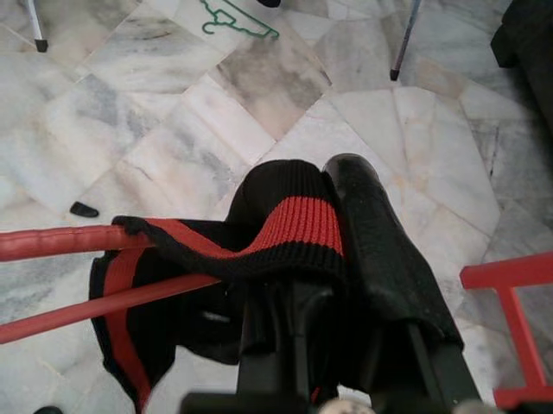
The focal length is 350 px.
> Where along the depth axis is the point at <457, 164>, counting from the camera?
(A) 102cm (B) 203cm
A
> Estimate depth: the point at <458, 254>.
(A) 372cm (B) 91cm (C) 184cm (D) 752cm
B
> Distance of the point at <525, 138> from the lens?
(A) 28cm (B) 69cm (C) 109cm (D) 44cm
C
